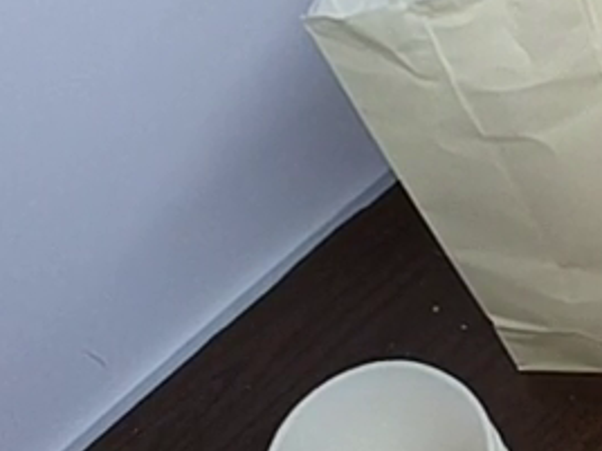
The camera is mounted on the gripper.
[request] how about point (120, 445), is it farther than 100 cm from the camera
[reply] Nope.
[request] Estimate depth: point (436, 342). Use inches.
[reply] About 19.5 in from the camera.
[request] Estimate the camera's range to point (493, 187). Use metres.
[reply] Its depth is about 0.314 m.
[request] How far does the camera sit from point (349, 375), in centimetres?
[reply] Somewhere near 28.1 cm.
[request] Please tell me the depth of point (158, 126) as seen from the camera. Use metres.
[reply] It's about 0.559 m away.
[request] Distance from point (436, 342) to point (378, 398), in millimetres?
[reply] That's roughly 222 mm.
